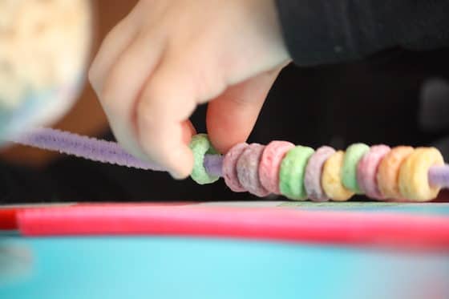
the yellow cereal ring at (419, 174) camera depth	23 centimeters.
